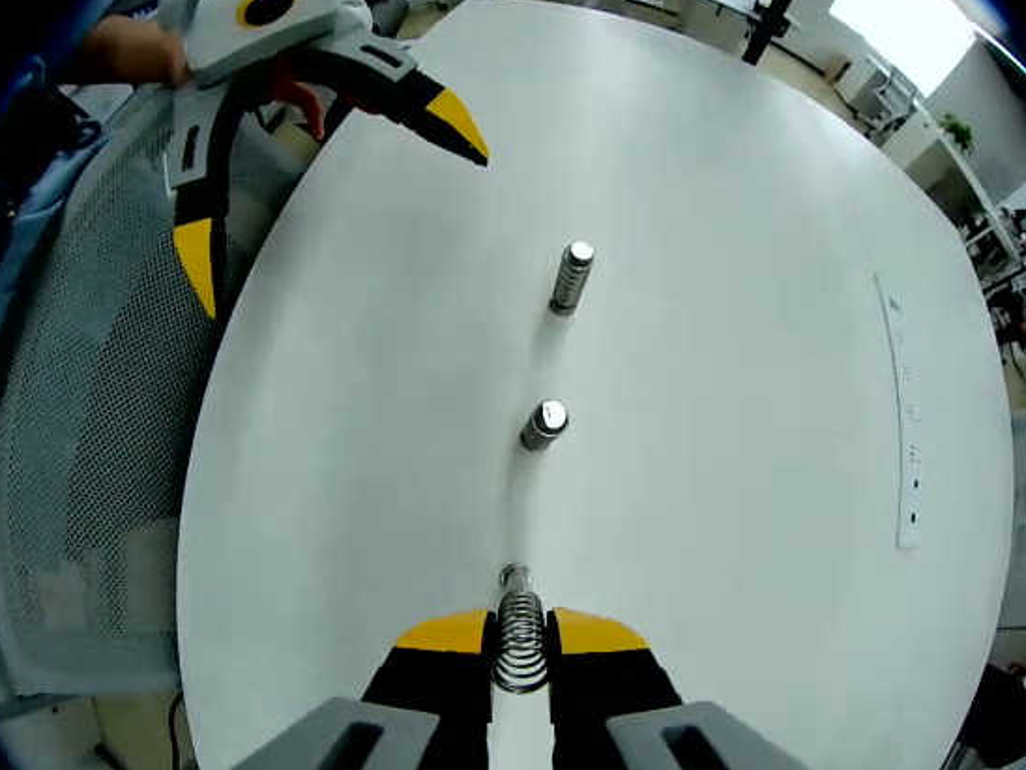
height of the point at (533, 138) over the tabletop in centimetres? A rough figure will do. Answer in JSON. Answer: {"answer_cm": 0}
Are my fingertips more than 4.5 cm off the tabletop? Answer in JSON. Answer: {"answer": true}
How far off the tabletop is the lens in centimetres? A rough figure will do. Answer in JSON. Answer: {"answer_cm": 21}
